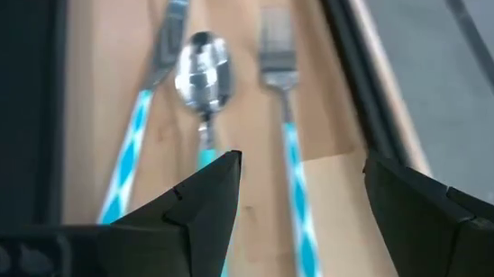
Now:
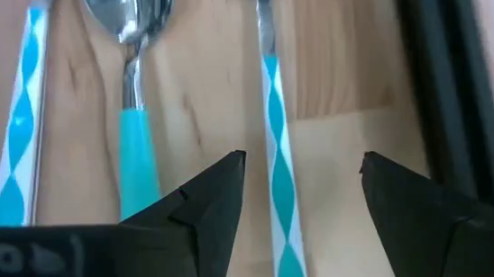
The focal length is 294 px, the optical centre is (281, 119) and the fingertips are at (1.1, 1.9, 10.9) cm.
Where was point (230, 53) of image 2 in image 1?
[263, 123]
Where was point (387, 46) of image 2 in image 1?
[348, 118]
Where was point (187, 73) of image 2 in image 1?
[236, 134]
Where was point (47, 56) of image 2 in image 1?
[148, 119]
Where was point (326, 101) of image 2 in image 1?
[320, 149]
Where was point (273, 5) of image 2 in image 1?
[287, 96]
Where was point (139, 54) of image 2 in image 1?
[207, 121]
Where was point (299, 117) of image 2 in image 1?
[306, 159]
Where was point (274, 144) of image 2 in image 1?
[292, 173]
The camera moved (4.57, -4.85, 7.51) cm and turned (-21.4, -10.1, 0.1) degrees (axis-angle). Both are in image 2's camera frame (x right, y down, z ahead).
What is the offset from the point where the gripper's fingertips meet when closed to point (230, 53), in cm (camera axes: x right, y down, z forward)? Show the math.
In image 1: (263, 123)
Lens distortion: small
Corrected for the turn = (263, 123) rotated by (21.4, 10.1, -0.1) degrees = (316, 8)
Parallax in x = 316 - 230 = 86 px
Pixels from centre = 316 - 281 = 35 px
Depth = (focal length · move right - pixels from centre · move ahead) / parallax = (294 · 4.57 - 35 · 7.51) / 86 = (1343.58 - 262.85) / 86 = 1080.73 / 86 = 12.6 cm
Right of the camera = (x - centre x) · depth / focal length = (230 - 281) · 12.6 / 294 = -2.2 cm
Down from the camera = (y - centre y) · depth / focal length = (53 - 119) · 12.6 / 294 = -2.8 cm
From the fingertips = (right, down, depth) - fingertips = (-2.2, -2.8, 12.6) - (1.1, 1.9, 10.9) = (-3.3, -4.7, 1.7) cm
Between the fingers? no
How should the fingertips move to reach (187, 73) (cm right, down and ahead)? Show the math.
In image 1: (236, 134)
Lens distortion: small
Corrected for the turn = (236, 134) rotated by (21.4, 10.1, -0.1) degrees = (288, 21)
Parallax in x = 288 - 187 = 101 px
Pixels from centre = 288 - 281 = 7 px
Depth = (focal length · move right - pixels from centre · move ahead) / parallax = (294 · 4.57 - 7 · 7.51) / 101 = (1343.58 - 52.57) / 101 = 1291.01 / 101 = 12.8 cm
Right of the camera = (x - centre x) · depth / focal length = (187 - 281) · 12.8 / 294 = -4.1 cm
Down from the camera = (y - centre y) · depth / focal length = (73 - 119) · 12.8 / 294 = -2.0 cm
From the fingertips = (right, down, depth) - fingertips = (-4.1, -2.0, 12.8) - (1.1, 1.9, 10.9) = (-5.2, -3.9, 1.9) cm
Between the fingers? no
